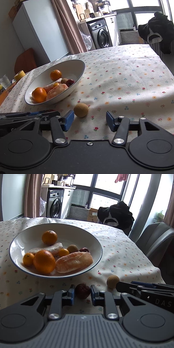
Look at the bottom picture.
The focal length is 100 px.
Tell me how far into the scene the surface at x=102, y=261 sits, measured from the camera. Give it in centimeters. 24.6
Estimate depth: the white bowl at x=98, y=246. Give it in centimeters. 22.6
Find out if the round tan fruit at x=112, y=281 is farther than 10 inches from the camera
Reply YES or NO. NO
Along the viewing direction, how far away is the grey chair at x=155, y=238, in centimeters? 85.1
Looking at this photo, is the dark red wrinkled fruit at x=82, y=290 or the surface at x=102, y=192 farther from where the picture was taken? surface at x=102, y=192
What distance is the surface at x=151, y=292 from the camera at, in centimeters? 9.1
